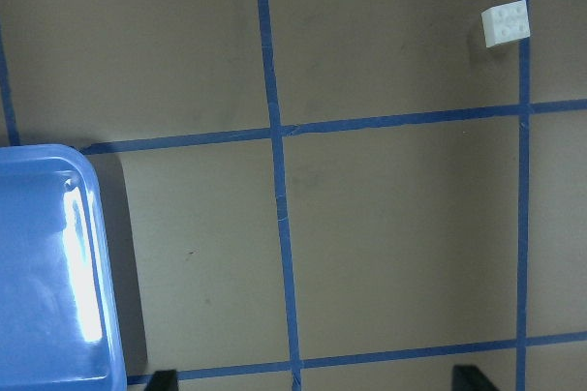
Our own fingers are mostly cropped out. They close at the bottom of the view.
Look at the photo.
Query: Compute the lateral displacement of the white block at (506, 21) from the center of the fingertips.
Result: 188 millimetres right or so.
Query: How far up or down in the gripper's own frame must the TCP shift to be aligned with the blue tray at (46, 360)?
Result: It's 123 millimetres down.
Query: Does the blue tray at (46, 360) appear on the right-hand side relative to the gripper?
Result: no
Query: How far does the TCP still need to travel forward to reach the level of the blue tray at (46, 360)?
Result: 287 millimetres in the pointing direction.
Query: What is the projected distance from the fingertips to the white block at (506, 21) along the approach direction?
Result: I'd say 261 millimetres.
